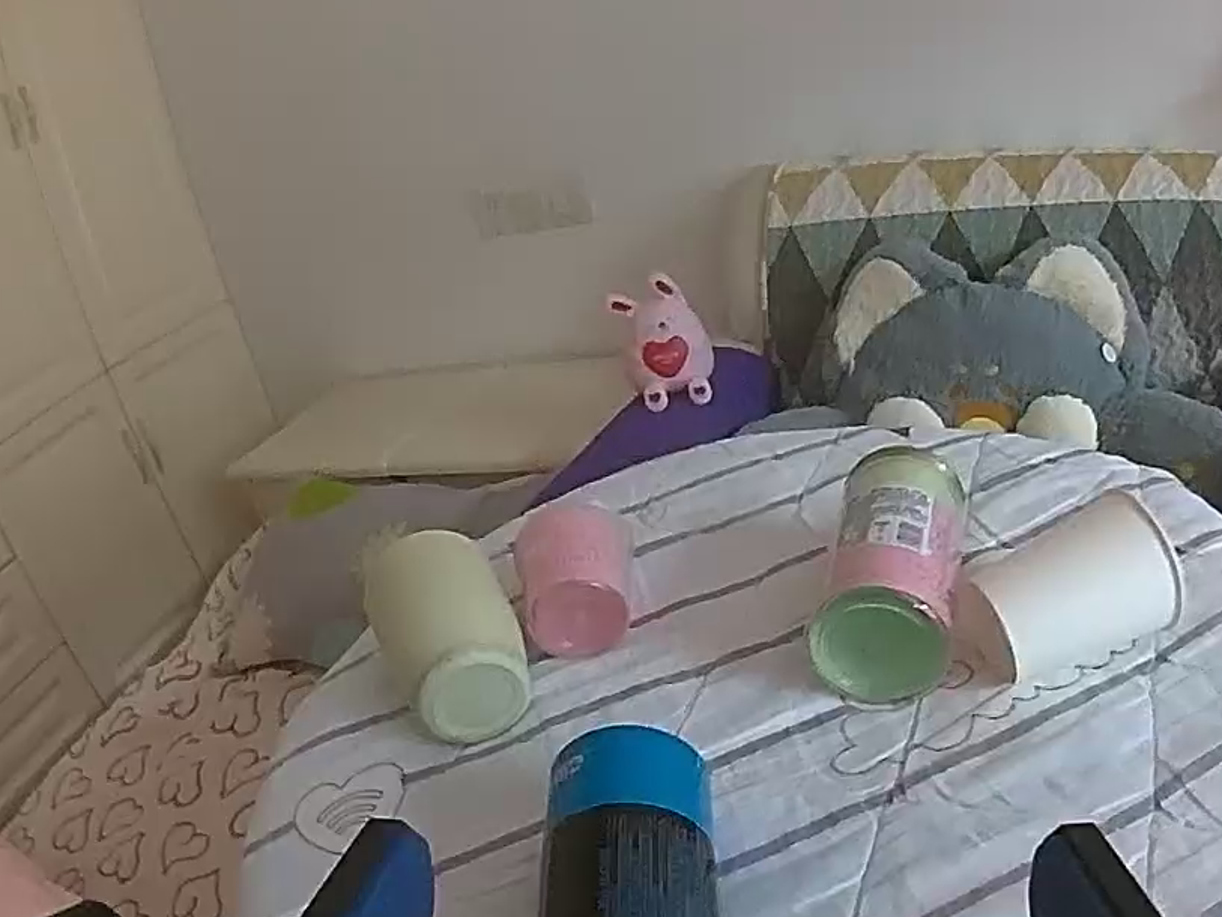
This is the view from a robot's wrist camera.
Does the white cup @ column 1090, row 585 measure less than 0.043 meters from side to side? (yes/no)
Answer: No.
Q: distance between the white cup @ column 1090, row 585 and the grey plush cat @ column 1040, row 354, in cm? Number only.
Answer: 70.0
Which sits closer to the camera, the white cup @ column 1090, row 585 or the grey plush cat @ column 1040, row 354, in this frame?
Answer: white cup
